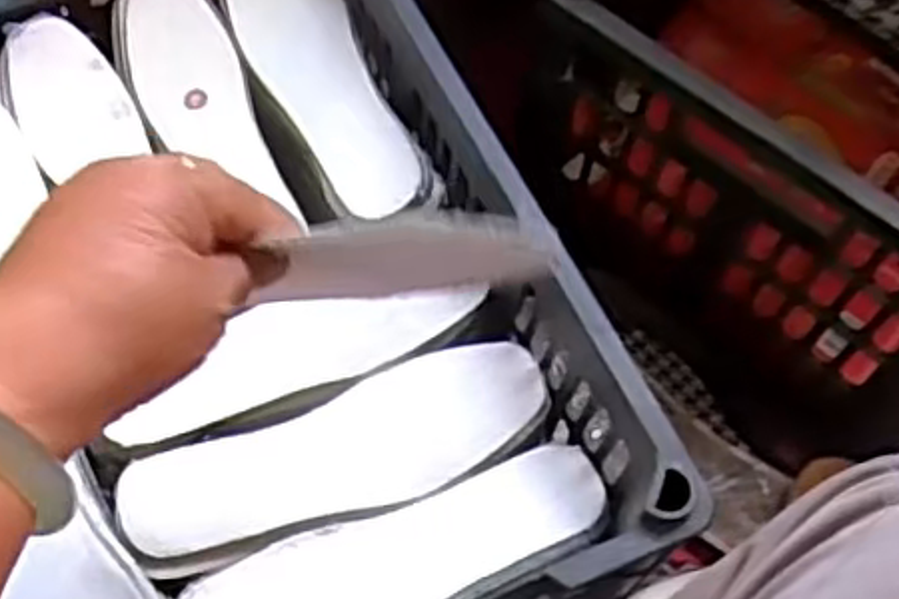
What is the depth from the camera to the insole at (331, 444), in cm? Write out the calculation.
Edges: (120, 531), (543, 376)
Actual span parallel to the image plane: about 24.1 cm
Apparent span = sqrt((543 - 120)^2 + (531 - 376)^2) = 451 px
Focal length: about 1160 px
Distance = focal length * actual span / apparent span = 1160 * 24.1 / 451 = 62.0 cm
